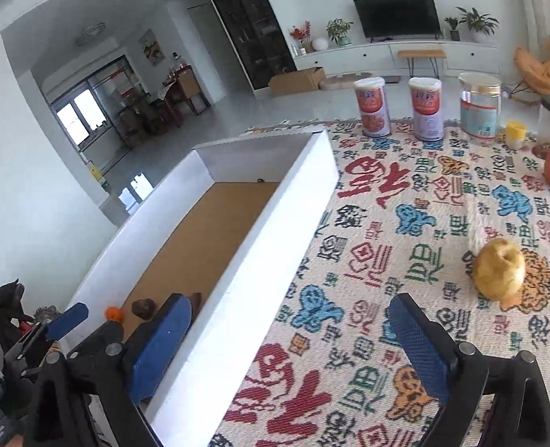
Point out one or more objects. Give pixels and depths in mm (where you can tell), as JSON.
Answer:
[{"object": "glass jar", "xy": [480, 110]}, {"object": "yellow apple", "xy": [499, 274], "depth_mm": 162}, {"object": "patterned tablecloth", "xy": [406, 230], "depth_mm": 302}]

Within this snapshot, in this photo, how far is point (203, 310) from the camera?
0.684 ft

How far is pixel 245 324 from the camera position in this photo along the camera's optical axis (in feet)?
0.799

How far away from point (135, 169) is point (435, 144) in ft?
12.078

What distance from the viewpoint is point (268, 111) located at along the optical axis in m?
2.570

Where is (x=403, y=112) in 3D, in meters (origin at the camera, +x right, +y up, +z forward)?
(0.959, 0.845, 1.566)

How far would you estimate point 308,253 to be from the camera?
1.120 feet

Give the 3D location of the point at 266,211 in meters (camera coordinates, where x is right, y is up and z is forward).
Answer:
(-0.009, 0.012, 0.271)

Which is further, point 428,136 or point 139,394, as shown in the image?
point 428,136

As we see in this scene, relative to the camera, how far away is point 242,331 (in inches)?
9.47

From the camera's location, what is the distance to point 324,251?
333 mm

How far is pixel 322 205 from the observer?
37.8cm

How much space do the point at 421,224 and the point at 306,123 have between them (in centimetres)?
47.1

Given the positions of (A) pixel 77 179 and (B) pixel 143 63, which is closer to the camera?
(A) pixel 77 179

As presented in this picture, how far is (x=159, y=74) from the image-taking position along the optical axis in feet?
13.243

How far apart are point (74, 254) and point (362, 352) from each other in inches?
87.90

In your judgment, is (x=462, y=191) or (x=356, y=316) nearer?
(x=356, y=316)

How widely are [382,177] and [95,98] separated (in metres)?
6.039
